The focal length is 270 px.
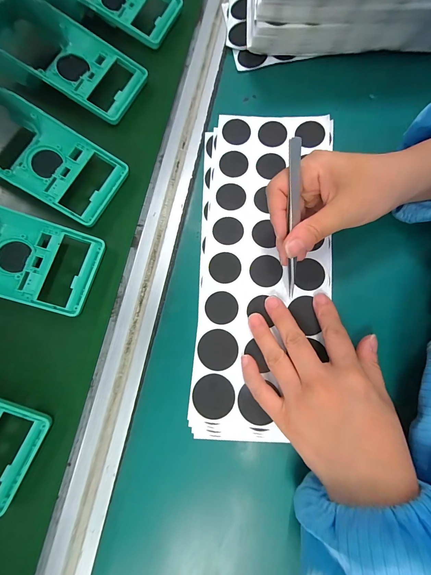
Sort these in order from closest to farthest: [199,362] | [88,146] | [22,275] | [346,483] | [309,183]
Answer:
[346,483], [309,183], [199,362], [22,275], [88,146]

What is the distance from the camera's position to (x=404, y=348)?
225mm

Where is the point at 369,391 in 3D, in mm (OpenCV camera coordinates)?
(99, 67, 171)

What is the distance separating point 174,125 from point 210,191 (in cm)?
10.2

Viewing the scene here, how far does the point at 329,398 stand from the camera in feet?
0.571

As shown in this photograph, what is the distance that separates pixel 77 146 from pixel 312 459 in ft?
1.151

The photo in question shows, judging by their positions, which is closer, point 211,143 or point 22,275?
point 22,275

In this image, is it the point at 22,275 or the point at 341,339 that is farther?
the point at 22,275

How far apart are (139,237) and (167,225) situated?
3.3cm

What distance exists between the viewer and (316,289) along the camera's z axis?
0.238 meters

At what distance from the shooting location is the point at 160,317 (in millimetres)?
247

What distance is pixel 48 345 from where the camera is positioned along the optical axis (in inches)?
10.23

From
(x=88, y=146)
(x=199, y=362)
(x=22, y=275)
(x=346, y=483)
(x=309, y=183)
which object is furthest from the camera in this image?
(x=88, y=146)

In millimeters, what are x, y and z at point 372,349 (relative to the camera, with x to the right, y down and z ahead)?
(127, 50, 215)

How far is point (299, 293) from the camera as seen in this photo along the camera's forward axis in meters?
0.240

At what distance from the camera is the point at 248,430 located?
0.701 feet

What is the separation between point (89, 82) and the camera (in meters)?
0.304

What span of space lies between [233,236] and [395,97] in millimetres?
243

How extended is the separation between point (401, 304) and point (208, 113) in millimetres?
282

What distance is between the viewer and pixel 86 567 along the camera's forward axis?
0.672 ft

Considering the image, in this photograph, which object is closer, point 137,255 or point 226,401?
point 226,401

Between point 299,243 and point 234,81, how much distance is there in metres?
0.233

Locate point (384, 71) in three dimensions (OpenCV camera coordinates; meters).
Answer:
(0.193, -0.247, 0.303)
